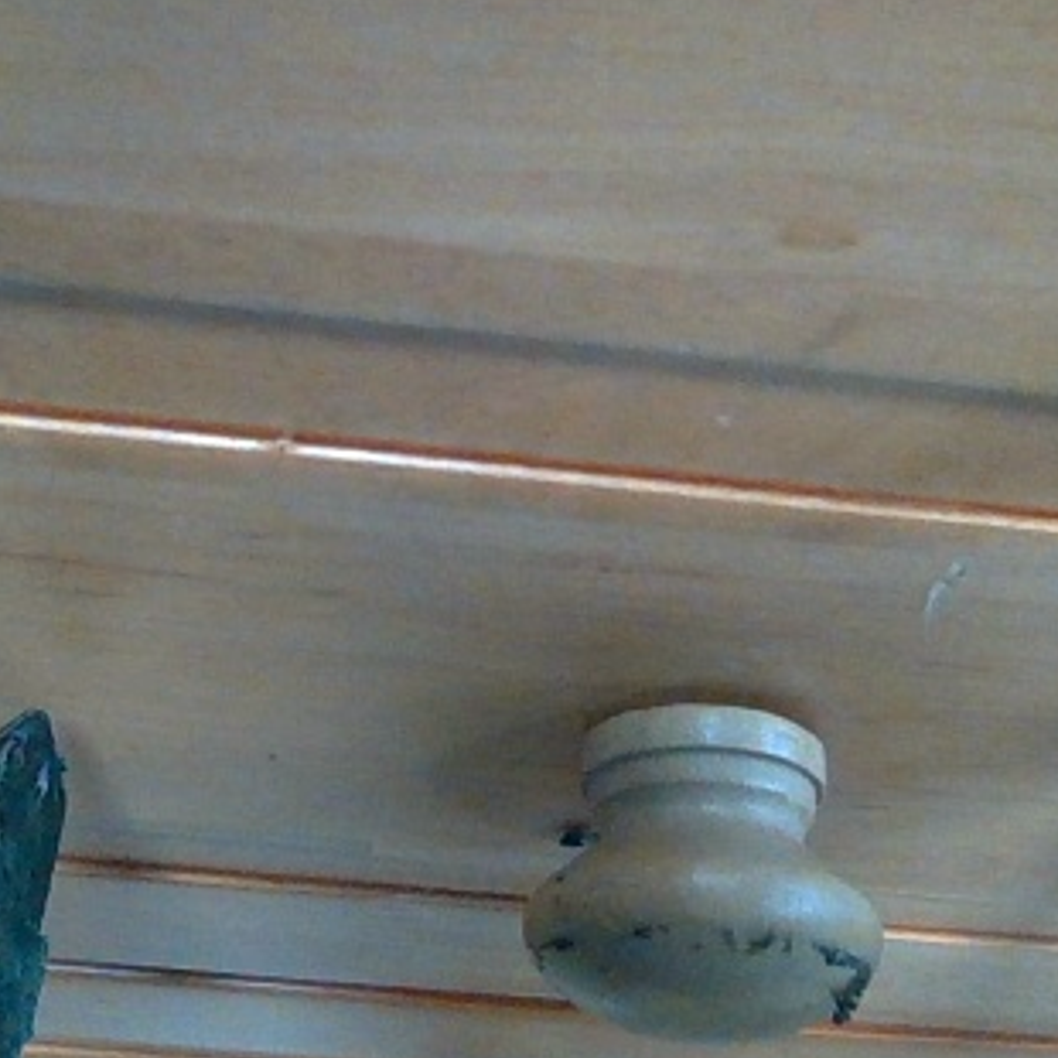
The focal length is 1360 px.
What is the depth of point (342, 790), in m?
0.112
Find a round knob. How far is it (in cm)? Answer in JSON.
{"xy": [704, 926], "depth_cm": 8.7}
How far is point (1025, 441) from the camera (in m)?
0.076
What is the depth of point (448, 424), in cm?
7.7
